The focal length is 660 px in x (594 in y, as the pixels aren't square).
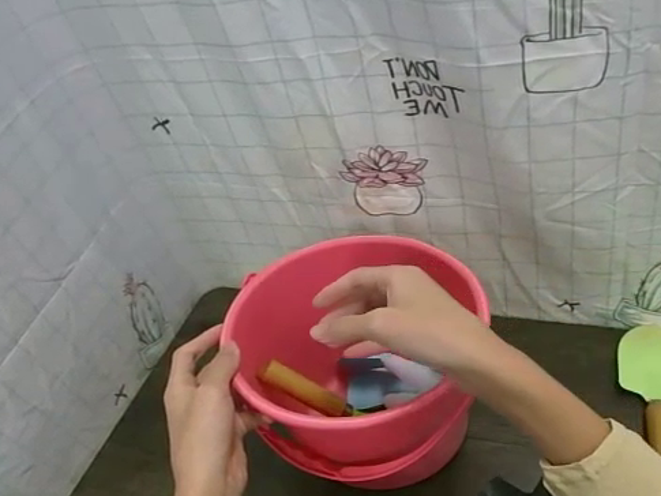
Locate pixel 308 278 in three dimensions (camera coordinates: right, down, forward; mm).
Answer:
(-19, 30, 576)

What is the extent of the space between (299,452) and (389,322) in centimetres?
20.5

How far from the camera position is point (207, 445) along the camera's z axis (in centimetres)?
42.8

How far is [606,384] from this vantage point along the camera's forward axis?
587 millimetres

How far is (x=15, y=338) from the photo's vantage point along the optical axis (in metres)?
0.555

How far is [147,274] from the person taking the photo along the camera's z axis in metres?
0.734

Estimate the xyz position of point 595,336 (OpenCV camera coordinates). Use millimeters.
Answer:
(268, 98, 638)

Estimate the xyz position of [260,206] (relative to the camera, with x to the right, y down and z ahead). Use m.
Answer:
(-0.069, -0.045, 0.674)

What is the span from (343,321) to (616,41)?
28.2cm

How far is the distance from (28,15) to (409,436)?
0.464 meters

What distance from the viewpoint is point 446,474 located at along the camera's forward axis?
1.828 feet

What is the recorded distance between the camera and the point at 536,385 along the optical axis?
0.343 m

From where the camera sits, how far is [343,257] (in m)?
0.572

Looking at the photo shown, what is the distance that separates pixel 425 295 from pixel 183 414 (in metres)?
0.194

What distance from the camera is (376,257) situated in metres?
0.564

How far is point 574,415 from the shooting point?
1.098ft

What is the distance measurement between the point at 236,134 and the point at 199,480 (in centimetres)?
33.7

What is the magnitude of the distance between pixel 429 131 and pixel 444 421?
0.865ft
